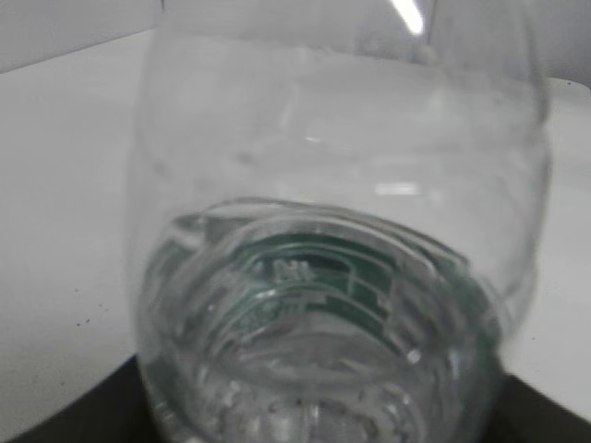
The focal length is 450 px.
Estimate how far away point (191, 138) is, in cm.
33.7
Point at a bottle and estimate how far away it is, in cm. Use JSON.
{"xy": [339, 165], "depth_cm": 32.3}
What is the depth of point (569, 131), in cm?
41.2
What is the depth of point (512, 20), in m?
0.51
